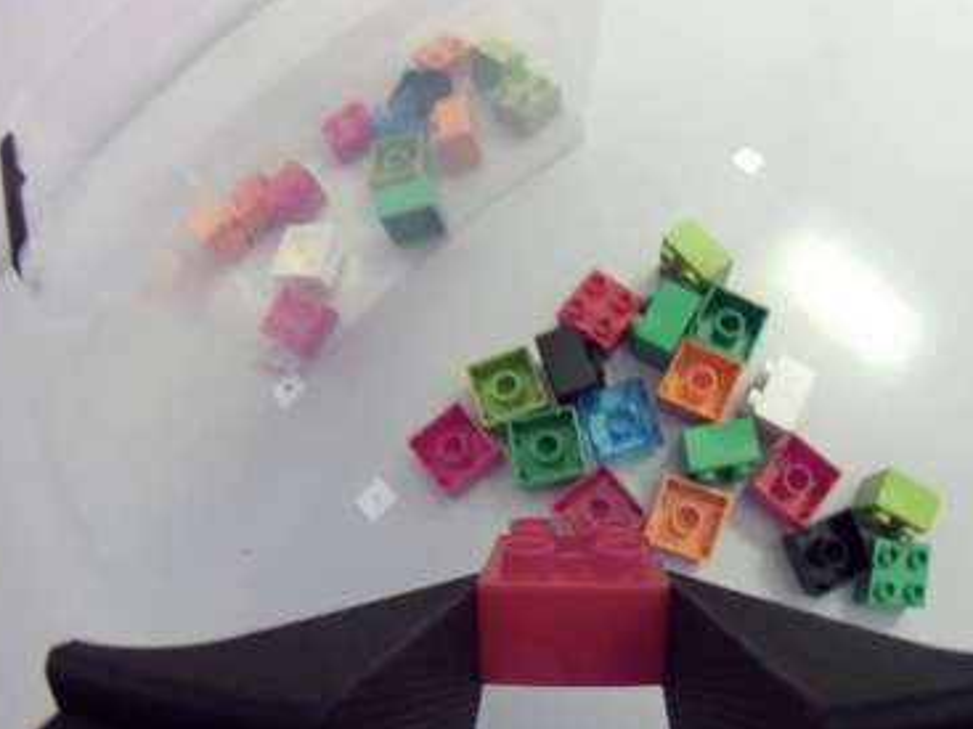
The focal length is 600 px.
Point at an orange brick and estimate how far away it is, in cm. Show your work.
Pixel: (687, 515)
Endpoints: (675, 552), (697, 486)
Size in the image = √((697 - 675)² + (552 - 486)²) = 70 px
Physical size ≈ 3.0 cm
Depth = focal length × physical size / size in the image = 600 × 3.0 / 70 = 25.7 cm
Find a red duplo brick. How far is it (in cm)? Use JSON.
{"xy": [571, 587], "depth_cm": 9.8}
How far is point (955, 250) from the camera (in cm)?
29.8
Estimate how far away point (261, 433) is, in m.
0.303
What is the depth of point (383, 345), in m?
0.309
